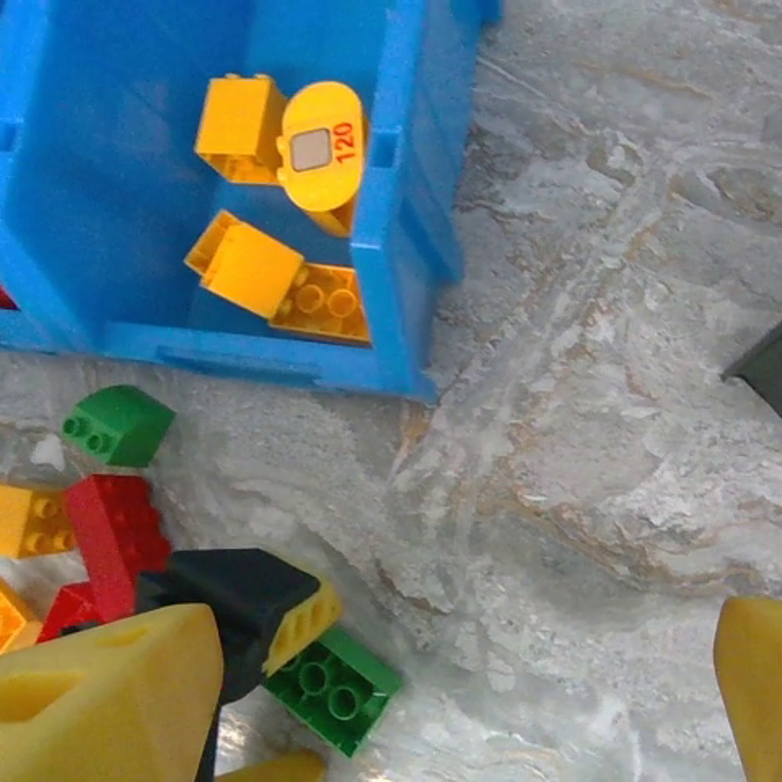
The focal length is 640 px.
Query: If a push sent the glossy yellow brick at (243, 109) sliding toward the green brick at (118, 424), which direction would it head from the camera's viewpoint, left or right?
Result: left
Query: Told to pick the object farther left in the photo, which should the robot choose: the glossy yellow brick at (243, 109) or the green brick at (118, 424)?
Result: the green brick
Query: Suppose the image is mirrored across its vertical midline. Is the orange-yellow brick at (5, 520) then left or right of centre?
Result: right
